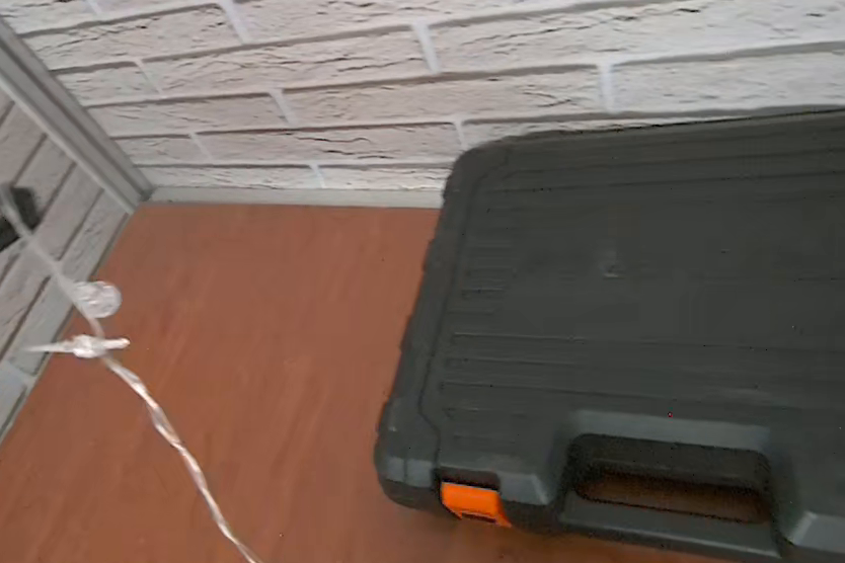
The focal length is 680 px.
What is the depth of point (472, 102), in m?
0.538
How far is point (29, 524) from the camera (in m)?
0.623
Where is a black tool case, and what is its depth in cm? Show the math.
Location: (738, 307)
Opposite edges: (731, 559), (811, 109)
Size in the image = √((811 − 731)² + (559 − 109)²) = 457 px
Real size ≈ 27.2 cm
Distance = focal length × real size / size in the image = 680 × 27.2 / 457 = 40.5 cm
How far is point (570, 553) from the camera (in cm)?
43.5
